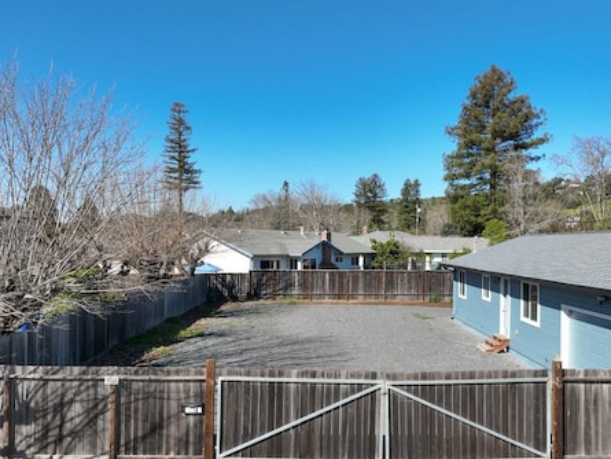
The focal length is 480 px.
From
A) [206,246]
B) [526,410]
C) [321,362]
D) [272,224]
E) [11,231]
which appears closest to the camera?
[526,410]

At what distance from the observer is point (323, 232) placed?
38.8 m

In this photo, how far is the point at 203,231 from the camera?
23358 mm

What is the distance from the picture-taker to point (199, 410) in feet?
19.3

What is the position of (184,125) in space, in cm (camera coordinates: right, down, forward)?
(-1358, -1164, 5646)

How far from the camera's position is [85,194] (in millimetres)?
9569

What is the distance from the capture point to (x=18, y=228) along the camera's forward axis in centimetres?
848

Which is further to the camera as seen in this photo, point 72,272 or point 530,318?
point 530,318

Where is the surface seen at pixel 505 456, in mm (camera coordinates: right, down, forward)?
(2486, 2818, 5694)

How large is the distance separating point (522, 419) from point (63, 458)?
5682mm

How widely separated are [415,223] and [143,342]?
62006 millimetres

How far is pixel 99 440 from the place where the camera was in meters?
5.97

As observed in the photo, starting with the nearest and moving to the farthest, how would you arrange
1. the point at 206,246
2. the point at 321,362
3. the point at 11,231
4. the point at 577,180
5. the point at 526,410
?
the point at 526,410 → the point at 11,231 → the point at 321,362 → the point at 206,246 → the point at 577,180

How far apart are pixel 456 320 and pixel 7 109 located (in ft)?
55.3

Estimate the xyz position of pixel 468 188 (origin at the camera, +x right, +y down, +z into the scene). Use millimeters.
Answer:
(14206, -3455, 41259)

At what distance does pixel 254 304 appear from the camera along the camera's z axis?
25381 millimetres

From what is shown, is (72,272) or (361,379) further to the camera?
(72,272)

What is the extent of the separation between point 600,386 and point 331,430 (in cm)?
338

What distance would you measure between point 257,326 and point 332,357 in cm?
595

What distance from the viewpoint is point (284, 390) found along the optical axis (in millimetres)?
5915

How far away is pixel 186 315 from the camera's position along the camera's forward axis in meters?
21.3

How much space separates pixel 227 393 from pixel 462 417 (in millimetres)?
2927

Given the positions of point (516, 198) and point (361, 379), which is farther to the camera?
point (516, 198)
